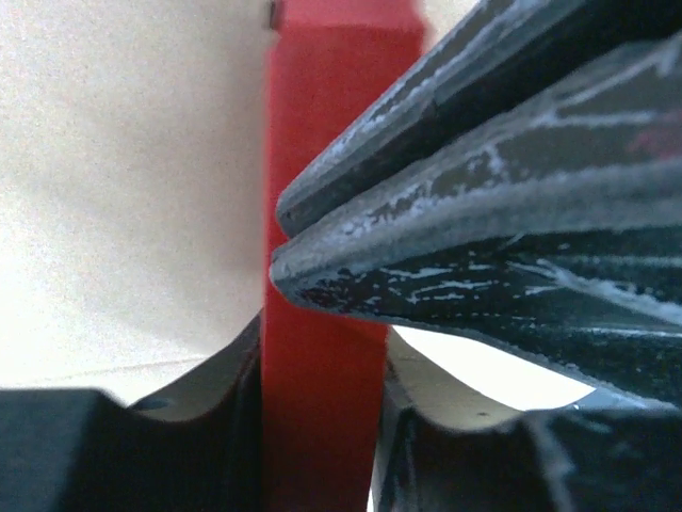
Determine the additional camera distance of the surface at (46, 255) over the surface at (593, 373).
0.092 m.

Q: distance between the upright red strip at (324, 416) and the surface at (46, 255)?
0.119 m.

Which is the more faraway one, the upright red strip at (324, 416) or the surface at (118, 366)?
The surface at (118, 366).

Tell me the distance from the camera to the surface at (7, 273).
0.151 m.

